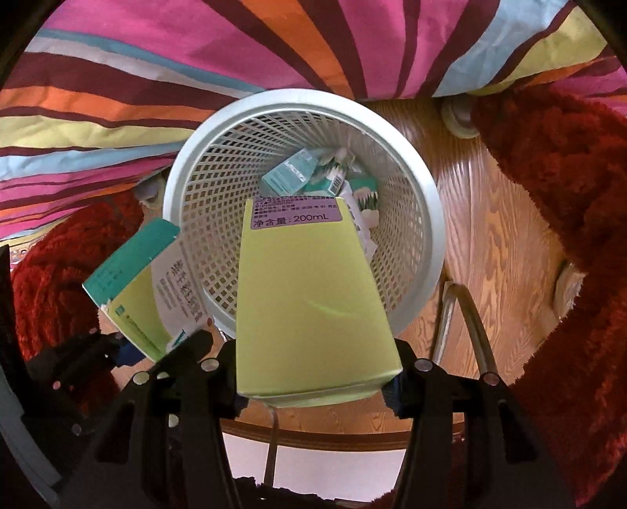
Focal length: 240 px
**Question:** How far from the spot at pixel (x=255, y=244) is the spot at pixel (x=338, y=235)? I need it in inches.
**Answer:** 1.3 inches

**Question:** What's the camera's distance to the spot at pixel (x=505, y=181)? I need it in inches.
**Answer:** 12.5 inches

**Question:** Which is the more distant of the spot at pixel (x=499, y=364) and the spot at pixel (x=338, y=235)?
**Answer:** the spot at pixel (x=499, y=364)

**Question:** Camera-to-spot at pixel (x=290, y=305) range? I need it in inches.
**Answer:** 3.0 inches

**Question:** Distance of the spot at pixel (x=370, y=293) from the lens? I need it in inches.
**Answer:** 3.1 inches

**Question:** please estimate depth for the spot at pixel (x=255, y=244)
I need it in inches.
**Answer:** 3.6 inches

